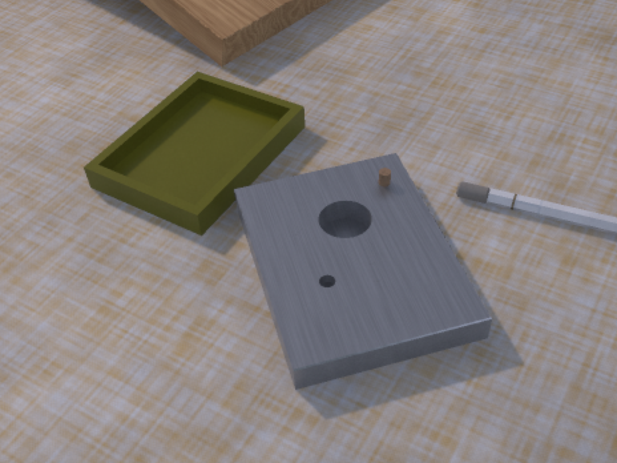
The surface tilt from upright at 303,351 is 90 degrees.
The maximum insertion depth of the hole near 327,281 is 0.4 cm.
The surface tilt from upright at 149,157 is 90 degrees.
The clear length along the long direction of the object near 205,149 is 7.9 cm.
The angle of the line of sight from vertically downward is 45 degrees.
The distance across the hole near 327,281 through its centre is 0.7 cm.
